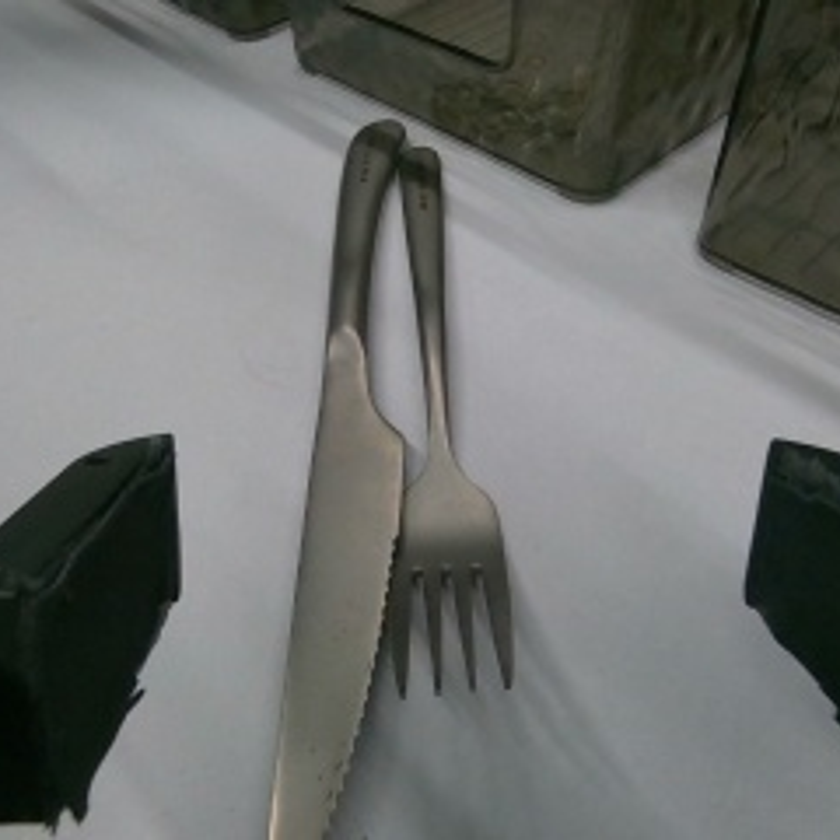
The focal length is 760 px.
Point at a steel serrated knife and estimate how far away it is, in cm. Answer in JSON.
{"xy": [355, 488], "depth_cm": 16.1}
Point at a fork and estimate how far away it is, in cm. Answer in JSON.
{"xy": [453, 554], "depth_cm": 15.1}
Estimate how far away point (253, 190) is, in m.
0.248
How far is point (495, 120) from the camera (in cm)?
23.7
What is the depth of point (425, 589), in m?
0.147
